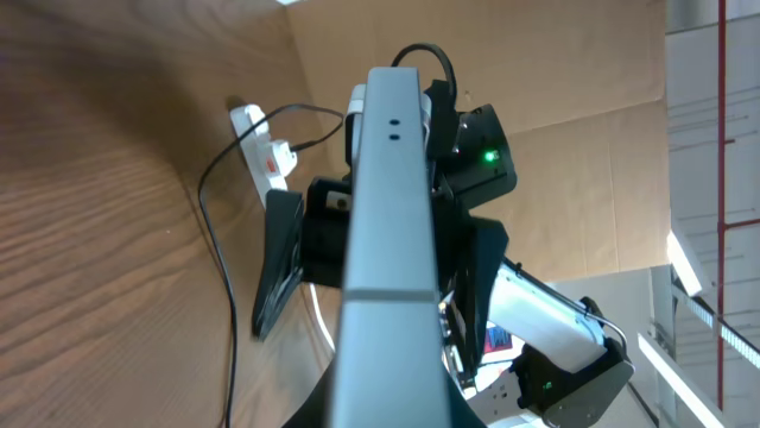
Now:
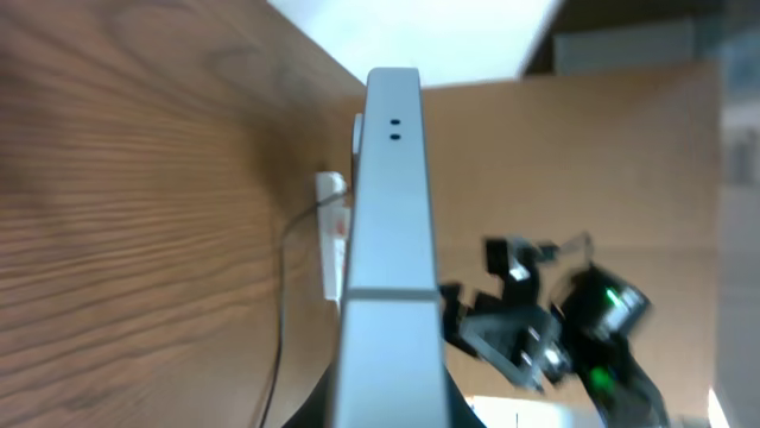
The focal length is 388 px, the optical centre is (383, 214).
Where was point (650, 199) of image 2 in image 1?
[595, 62]
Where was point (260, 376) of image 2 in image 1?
[215, 339]
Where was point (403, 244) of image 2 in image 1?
moved
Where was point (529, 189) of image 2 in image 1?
[472, 79]
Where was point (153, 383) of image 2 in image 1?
[66, 389]
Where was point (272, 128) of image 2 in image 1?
[146, 68]
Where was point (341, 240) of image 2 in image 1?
[277, 178]
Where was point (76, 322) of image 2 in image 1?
out of view
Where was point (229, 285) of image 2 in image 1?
[142, 260]
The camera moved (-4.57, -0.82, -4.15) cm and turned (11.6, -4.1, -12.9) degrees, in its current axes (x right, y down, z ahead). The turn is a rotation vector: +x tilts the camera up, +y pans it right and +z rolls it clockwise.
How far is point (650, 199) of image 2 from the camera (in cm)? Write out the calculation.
Same point in image 1: (595, 62)
Lens distortion: small
Corrected for the turn = (595, 62) rotated by (-11.6, 4.1, 12.9) degrees = (642, 195)
Parallax in x = 642 - 650 = -8 px, too small to triangulate
Depth by eye ~ 88.6 cm
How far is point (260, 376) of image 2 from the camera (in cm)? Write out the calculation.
Same point in image 1: (215, 339)
Lens distortion: small
Corrected for the turn = (215, 339) rotated by (-11.6, 4.1, 12.9) degrees = (202, 385)
Parallax in x = 202 - 260 = -58 px
Pixels from centre = 202 - 383 = -181 px
Depth = (focal length * move right - pixels from centre * move ahead) / parallax = (388 * (-4.57) - (-181) * (-4.15)) / (-58) = (-1773.16 - 751.15) / (-58) = -2524.31 / (-58) = 43.5 cm
